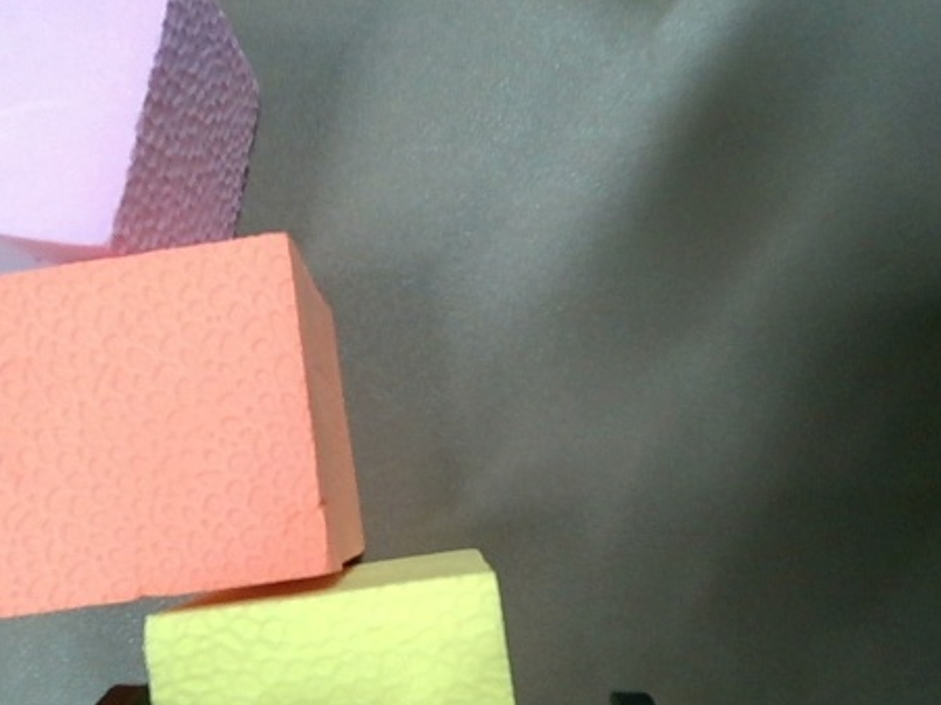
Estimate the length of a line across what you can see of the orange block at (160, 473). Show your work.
Real size ≈ 5.9 cm
Opposite edges: (130, 254), (178, 595)
Size in the image = √((178 - 130)² + (595 - 254)²) = 344 px
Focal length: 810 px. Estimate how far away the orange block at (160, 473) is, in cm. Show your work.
Distance from the camera = focal length · real size / size in the image = 810 · 5.9 / 344 = 13.9 cm
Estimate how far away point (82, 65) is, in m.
0.145
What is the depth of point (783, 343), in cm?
19.8
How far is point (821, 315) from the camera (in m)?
0.198
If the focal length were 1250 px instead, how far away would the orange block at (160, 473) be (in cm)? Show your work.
Distance from the camera = focal length · real size / size in the image = 1250 · 5.9 / 344 = 21.4 cm
